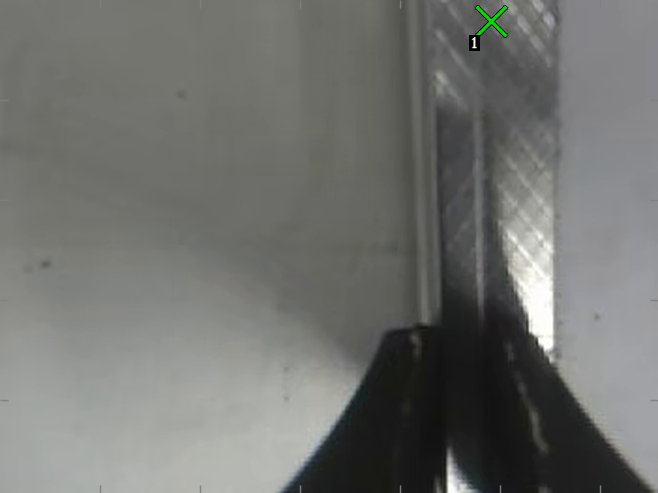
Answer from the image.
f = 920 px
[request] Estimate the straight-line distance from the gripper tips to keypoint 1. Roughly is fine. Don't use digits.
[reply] Five centimetres.
